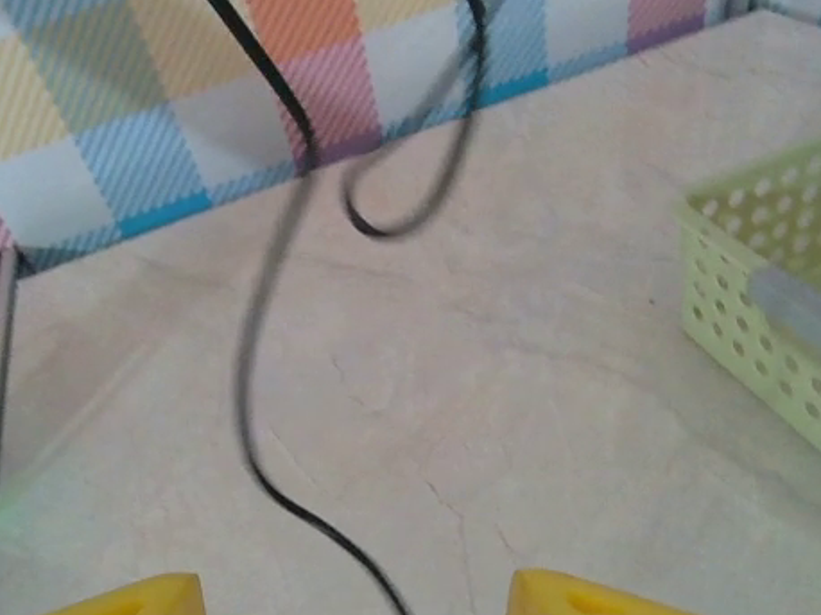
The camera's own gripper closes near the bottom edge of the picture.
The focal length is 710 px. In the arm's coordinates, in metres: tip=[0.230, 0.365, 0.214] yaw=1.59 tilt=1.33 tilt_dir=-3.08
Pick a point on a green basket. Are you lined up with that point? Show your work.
Green basket: pixel (814, 216)
Going straight down, the gripper lands: below the picture
Offset right in the picture ≈ 0.219 m
Offset up in the picture ≈ 0.269 m
Picture right, in the arm's axes = (cos(yaw), sin(yaw)) = (cos(1.59), sin(1.59)) = (-0.019, 1.000)
Picture up, in the arm's axes = (-sin(yaw), cos(yaw)) = (-1.000, -0.019)
Move = offset right * picture right + offset up * picture up = 0.219 * (-0.019, 1.000) + 0.269 * (-1.000, -0.019) = (-0.273, 0.214) m
Goal = tip + move = (0.230, 0.365) + (-0.273, 0.214) = (-0.043, 0.579) m
Length of the move = sqrt((-0.273)^2 + 0.214^2) = 0.347 m
Lined up (within 0.02 m)? 0.347 >= 0.02, so no
